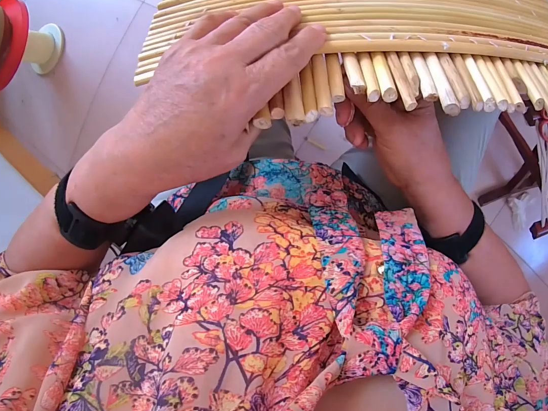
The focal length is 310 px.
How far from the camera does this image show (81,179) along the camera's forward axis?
0.170m

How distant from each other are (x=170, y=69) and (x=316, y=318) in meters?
0.158

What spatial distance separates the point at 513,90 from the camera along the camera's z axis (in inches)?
6.14

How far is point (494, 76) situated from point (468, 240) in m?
0.148

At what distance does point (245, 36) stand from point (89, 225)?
0.512 feet

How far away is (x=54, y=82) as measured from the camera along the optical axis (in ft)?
2.504

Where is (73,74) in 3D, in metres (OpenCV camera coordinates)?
(-0.667, -0.426, 0.805)

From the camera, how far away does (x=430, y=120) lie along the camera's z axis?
205 millimetres

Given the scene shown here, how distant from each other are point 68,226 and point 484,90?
29.8 cm

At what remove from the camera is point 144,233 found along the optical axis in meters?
0.198

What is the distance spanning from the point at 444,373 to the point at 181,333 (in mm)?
148

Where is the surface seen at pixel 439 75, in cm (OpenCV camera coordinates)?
(10.8, -8.3, 16.8)

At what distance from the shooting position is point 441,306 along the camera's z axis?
0.556 feet

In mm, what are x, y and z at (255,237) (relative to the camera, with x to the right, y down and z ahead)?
(-11, 19, 182)

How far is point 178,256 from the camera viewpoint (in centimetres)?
17.6

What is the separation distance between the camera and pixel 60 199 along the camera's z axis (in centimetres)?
18.0

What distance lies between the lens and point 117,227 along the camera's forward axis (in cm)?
20.7
